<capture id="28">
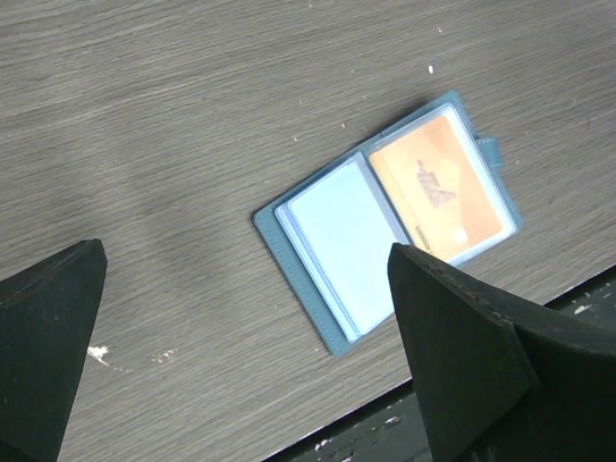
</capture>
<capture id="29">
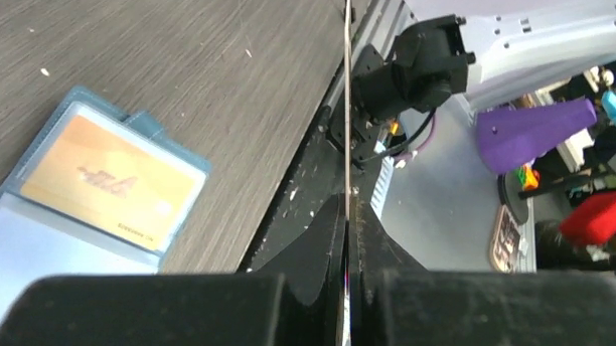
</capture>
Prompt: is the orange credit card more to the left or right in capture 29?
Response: Left.

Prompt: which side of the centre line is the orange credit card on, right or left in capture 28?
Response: Right.

